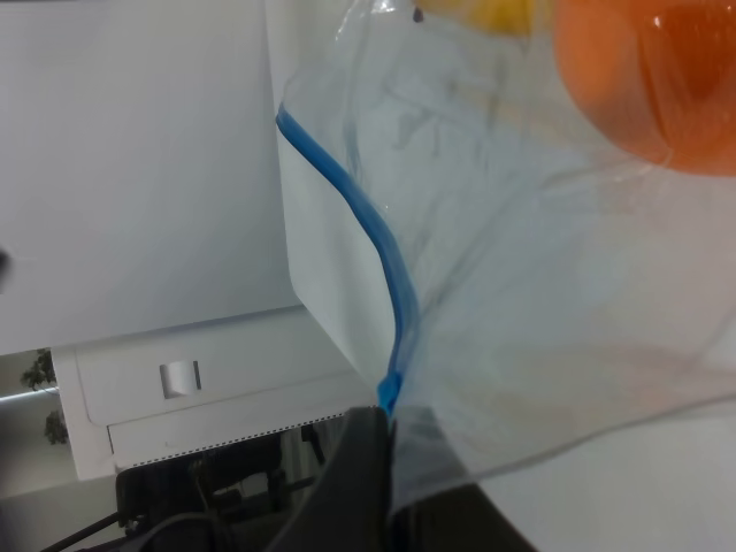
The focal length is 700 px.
What's the camera's distance to the surface at <534, 173>?
A: 12.8 inches
B: 6.1 inches

A

Depth estimate for the surface at <658, 235>, please.
A: 10.3 inches
B: 19.3 inches

A

Is the surface at <630, 245> farther from the camera than the surface at <23, 101>, or is it the other way around?
A: the surface at <23, 101>
B: the surface at <630, 245>

A

How far is it from the surface at <630, 245> over to the surface at <140, 315>?
A: 53.0 inches
B: 5.6 inches
C: 25.0 inches
D: 11.8 inches

C

How far back from the lens is the surface at <181, 98>?
A: 28.0 inches
B: 10.0 inches
C: 14.1 inches
D: 19.9 inches

A

What is the depth value of the surface at <140, 315>?
A: 19.8 inches
B: 31.3 inches

B

